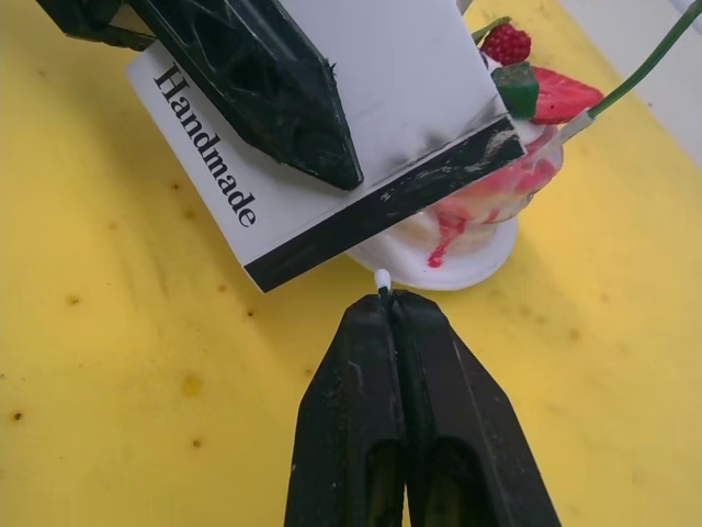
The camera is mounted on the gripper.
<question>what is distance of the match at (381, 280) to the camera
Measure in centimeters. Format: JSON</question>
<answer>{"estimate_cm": 11.3}</answer>
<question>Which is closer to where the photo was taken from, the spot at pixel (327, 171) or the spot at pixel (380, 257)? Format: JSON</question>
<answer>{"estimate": "spot at pixel (327, 171)"}</answer>
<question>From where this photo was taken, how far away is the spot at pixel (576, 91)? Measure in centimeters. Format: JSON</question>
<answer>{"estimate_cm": 16.5}</answer>
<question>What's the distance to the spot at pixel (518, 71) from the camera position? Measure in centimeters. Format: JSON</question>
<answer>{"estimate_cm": 15.3}</answer>
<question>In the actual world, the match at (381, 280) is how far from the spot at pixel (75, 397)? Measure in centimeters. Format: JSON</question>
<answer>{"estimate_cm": 10.9}</answer>
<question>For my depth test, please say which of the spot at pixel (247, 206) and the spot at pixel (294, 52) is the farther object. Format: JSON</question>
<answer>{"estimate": "spot at pixel (247, 206)"}</answer>
